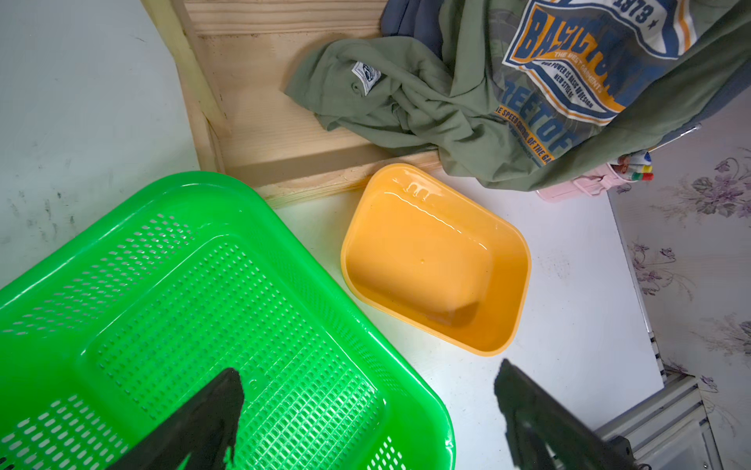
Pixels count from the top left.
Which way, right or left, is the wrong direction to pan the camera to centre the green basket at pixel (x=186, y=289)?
Right
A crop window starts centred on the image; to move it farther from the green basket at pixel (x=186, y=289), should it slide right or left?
Right
